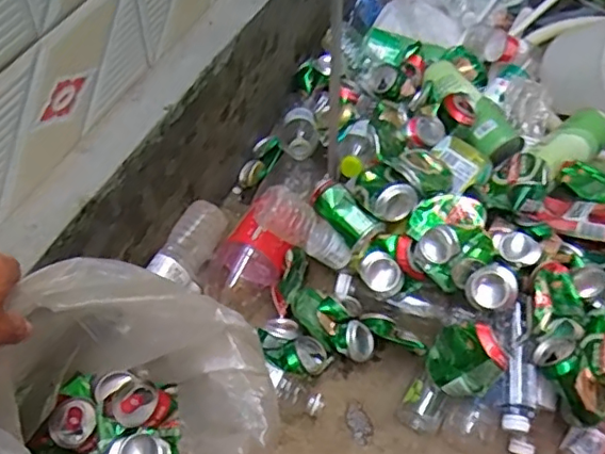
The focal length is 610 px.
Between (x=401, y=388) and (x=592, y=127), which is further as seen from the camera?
(x=592, y=127)

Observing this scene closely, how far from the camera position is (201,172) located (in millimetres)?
890

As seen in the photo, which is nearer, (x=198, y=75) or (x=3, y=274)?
(x=3, y=274)

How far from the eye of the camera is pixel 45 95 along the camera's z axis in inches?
23.27

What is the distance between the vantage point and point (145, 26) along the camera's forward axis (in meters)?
0.706

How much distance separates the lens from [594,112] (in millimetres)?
1041

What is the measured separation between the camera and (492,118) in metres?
1.023

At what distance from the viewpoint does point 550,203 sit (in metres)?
0.940

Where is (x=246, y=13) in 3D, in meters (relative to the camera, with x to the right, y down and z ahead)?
(-0.076, -0.290, 0.832)

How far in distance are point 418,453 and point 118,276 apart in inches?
20.24

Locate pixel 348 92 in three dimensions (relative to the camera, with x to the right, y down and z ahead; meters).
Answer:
(0.082, -0.237, 1.078)

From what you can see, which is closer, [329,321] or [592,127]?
[329,321]

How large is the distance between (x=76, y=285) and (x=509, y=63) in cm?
98.1

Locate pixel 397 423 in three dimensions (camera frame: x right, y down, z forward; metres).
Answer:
(0.132, 0.273, 0.851)

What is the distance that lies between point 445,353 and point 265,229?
0.992ft

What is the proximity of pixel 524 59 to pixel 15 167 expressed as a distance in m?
0.968

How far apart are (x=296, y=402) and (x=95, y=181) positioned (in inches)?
15.86

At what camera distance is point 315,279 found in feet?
3.187

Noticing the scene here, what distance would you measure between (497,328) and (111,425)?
0.519 m

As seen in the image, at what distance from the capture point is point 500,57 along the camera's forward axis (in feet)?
3.975

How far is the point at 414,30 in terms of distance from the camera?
1351 mm

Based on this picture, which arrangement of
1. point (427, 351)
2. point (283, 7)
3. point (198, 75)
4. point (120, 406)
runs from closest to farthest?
point (120, 406)
point (198, 75)
point (427, 351)
point (283, 7)

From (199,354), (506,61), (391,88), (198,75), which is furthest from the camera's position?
(506,61)
